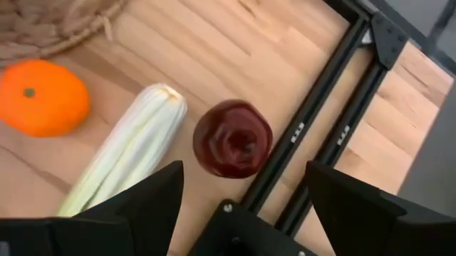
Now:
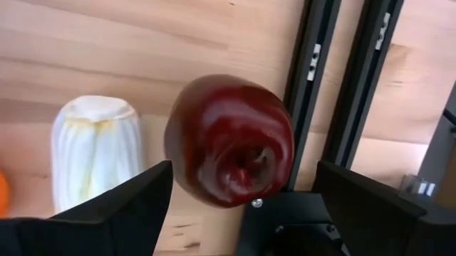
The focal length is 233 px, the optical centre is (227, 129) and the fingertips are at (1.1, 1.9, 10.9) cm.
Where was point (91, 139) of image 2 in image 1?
[163, 100]
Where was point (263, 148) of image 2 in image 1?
[253, 140]
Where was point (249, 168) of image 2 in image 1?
[242, 150]
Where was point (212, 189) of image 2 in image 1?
[215, 154]
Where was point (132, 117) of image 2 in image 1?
[186, 106]
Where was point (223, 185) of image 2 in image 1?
[223, 154]
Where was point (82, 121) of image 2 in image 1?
[164, 90]
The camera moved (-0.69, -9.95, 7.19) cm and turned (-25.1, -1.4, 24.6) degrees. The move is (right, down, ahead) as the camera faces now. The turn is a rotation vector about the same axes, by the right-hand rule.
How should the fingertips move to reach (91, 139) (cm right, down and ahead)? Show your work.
In image 1: (163, 100)
Lens distortion: small
Without the rotation = (163, 100) rotated by (25.1, 1.4, -24.6) degrees = (130, 22)
Shift in y = 22 − 139 = -117 px
Pixels from centre = 22 − 129 = -107 px
Depth = (focal length × move down − pixels from centre × move ahead) ÷ shift = (233 × (-9.95) − (-107) × 7.19) ÷ (-117) = (-2318.35 − (-769.33)) ÷ (-117) = -1549.02 ÷ (-117) = 13.2 cm
Right of the camera = (x − centre x) × depth ÷ focal length = (91 − 227) × 13.2 ÷ 233 = -7.7 cm
Down from the camera = (y − centre y) × depth ÷ focal length = (139 − 129) × 13.2 ÷ 233 = 0.6 cm
From the fingertips = (right, down, depth) − fingertips = (-7.7, 0.6, 13.2) − (1.1, 1.9, 10.9) = (-8.8, -1.3, 2.3) cm
If I closed now, would that point be between the fingertips? no
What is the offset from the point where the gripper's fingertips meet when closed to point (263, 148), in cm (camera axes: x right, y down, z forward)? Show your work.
In image 1: (253, 140)
Lens distortion: small
Without the rotation = (253, 140) rotated by (25.1, 1.4, -24.6) degrees = (240, 21)
Shift in y = 21 − 148 = -127 px
Pixels from centre = 21 − 129 = -108 px
Depth = (focal length × move down − pixels from centre × move ahead) ÷ shift = (233 × (-9.95) − (-108) × 7.19) ÷ (-127) = (-2318.35 − (-776.52)) ÷ (-127) = -1541.83 ÷ (-127) = 12.1 cm
Right of the camera = (x − centre x) × depth ÷ focal length = (263 − 227) × 12.1 ÷ 233 = 1.9 cm
Down from the camera = (y − centre y) × depth ÷ focal length = (148 − 129) × 12.1 ÷ 233 = 1.0 cm
From the fingertips = (right, down, depth) − fingertips = (1.9, 1.0, 12.1) − (1.1, 1.9, 10.9) = (0.8, -0.9, 1.2) cm
If I closed now, would that point be between the fingertips? maybe
